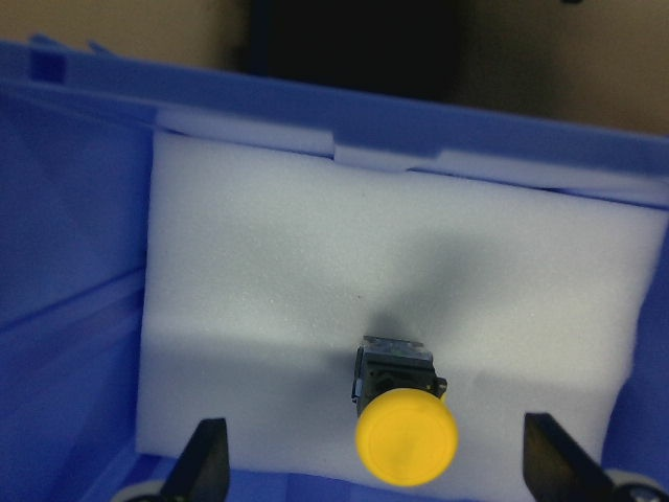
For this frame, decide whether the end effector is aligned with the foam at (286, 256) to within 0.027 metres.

No

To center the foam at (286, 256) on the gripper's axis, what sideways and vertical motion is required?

Left by 1.5 inches, then up by 1.8 inches

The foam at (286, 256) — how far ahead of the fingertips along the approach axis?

3.9 inches

